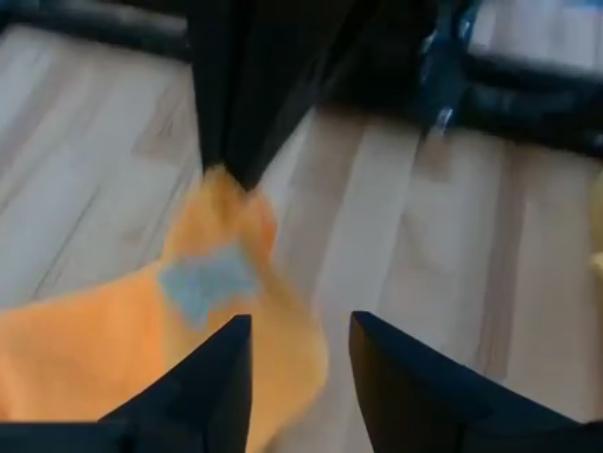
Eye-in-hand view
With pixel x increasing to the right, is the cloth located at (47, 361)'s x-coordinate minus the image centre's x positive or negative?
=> Negative
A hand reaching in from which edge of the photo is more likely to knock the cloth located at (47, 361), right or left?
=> Left
